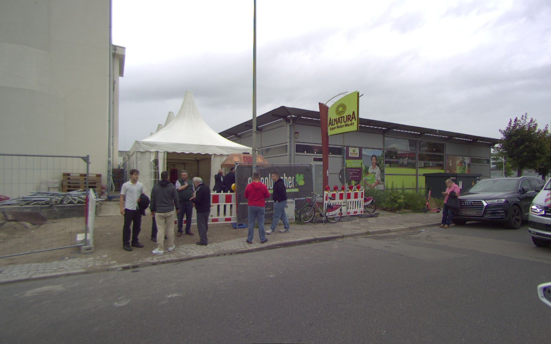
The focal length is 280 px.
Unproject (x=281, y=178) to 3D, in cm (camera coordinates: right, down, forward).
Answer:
(12, 12, 825)

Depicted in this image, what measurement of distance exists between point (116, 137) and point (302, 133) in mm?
24877

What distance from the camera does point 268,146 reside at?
60.6ft

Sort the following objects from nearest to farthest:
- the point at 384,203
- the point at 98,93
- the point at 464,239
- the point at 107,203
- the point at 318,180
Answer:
the point at 464,239 → the point at 107,203 → the point at 98,93 → the point at 384,203 → the point at 318,180

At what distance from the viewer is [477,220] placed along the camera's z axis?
36.2ft

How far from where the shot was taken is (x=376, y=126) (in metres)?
19.2

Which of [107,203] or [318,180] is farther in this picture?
[318,180]

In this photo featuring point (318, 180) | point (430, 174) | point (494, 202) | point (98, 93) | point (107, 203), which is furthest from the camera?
point (430, 174)

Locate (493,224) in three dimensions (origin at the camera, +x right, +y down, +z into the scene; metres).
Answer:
(7.39, 1.66, 9.66)

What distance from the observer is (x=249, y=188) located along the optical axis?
709cm

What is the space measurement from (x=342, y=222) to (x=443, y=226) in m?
3.39

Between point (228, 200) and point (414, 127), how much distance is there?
16.8 metres

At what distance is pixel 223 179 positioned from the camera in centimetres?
990

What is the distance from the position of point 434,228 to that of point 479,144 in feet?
75.3

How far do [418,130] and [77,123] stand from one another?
69.8ft

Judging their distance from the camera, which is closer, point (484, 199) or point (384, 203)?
point (484, 199)

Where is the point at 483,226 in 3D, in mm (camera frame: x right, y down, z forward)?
(6779, 1656, 9292)

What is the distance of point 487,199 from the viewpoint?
9.33 m

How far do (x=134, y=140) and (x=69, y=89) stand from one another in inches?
147

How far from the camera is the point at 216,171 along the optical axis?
33.7 feet

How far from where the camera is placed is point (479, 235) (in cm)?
778

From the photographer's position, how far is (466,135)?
23.7m

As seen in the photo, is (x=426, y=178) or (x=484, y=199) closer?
(x=484, y=199)
